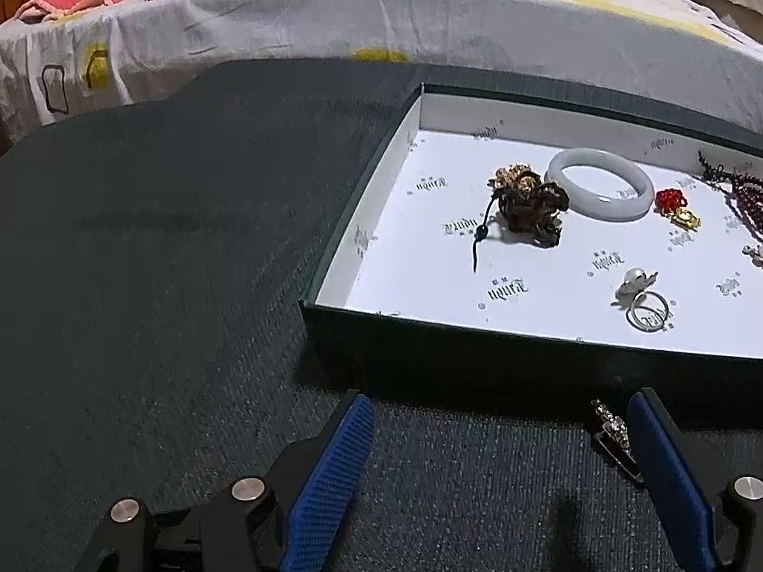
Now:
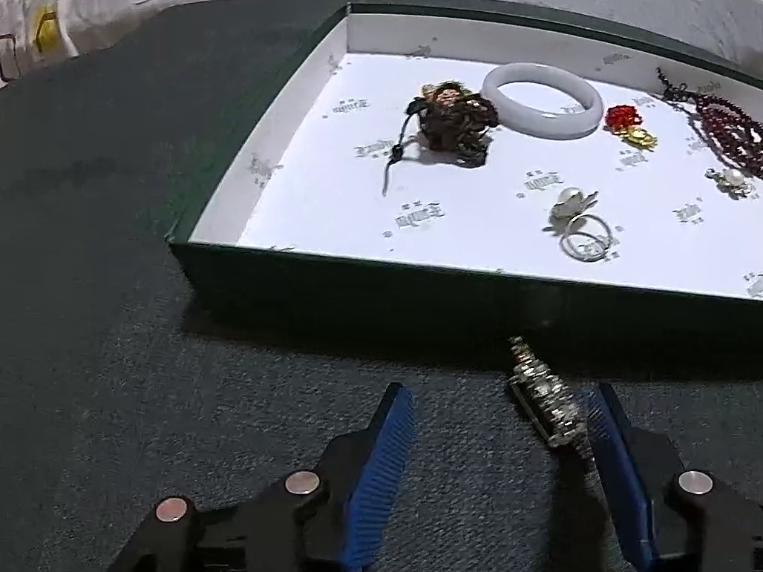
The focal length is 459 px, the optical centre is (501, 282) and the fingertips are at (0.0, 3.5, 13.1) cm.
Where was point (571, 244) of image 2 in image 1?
[636, 317]
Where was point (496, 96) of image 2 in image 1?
[563, 181]
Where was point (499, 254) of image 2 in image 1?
[576, 324]
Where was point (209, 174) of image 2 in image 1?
[328, 247]
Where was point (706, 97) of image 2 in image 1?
[741, 177]
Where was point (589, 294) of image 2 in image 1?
[653, 360]
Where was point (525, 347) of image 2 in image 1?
[605, 408]
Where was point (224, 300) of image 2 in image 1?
[342, 358]
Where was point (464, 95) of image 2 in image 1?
[541, 182]
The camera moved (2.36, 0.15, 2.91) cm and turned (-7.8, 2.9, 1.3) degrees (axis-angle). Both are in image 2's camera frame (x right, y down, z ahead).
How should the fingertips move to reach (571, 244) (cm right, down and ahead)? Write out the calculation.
In image 1: (636, 317)
Lens distortion: too large to triangulate
Depth: about 17.7 cm
Right of the camera = (x - centre x) * depth / focal length = (571 - 501) * 17.7 / 459 = 2.7 cm
Down from the camera = (y - centre y) * depth / focal length = (244 - 282) * 17.7 / 459 = -1.5 cm
Offset = (right, down, depth) - fingertips = (2.7, -1.5, 17.7) - (0.0, 3.5, 13.1) = (2.7, -5.0, 4.6) cm
Is that point where the fingertips would close? no
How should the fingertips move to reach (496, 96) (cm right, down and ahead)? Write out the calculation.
In image 1: (563, 181)
Lens distortion: small
Corrected for the turn = (563, 181) rotated by (7.8, -2.9, -1.3) degrees = (538, 113)
Parallax in x = 538 - 496 = 42 px
Pixels from centre = 538 - 501 = 37 px
Depth = (focal length * move right - pixels from centre * move ahead) / parallax = (459 * 2.36 - 37 * 2.91) / 42 = (1083.24 - 107.67) / 42 = 975.57 / 42 = 23.2 cm
Right of the camera: about -0.2 cm
Down from the camera: about -9.9 cm
Offset = (right, down, depth) - fingertips = (-0.2, -9.9, 23.2) - (0.0, 3.5, 13.1) = (-0.2, -13.4, 10.1) cm
Is that point where the fingertips would close? no
